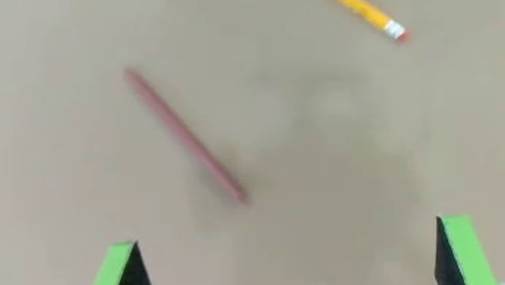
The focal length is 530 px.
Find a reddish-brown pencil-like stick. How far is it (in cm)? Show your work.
Pixel: (136, 79)
Opposite edges: (126, 69), (246, 203)
Size in the image = √((246 - 126)² + (203 - 69)²) = 180 px
Actual size ≈ 14.6 cm
Distance from the camera = focal length × actual size / size in the image = 530 × 14.6 / 180 = 43.0 cm
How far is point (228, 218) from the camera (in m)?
0.410
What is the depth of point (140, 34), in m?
0.425
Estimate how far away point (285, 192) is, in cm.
40.8
